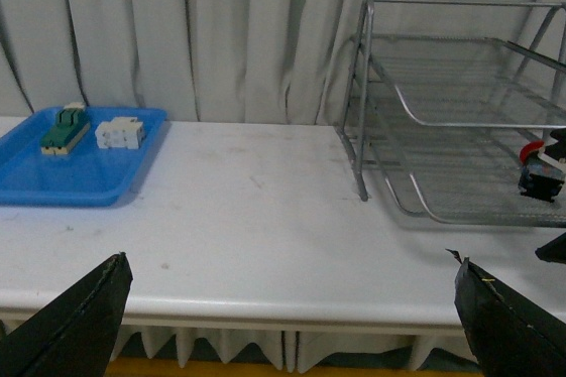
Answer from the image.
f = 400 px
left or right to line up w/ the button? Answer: right
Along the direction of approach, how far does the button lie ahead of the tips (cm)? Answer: 27.9
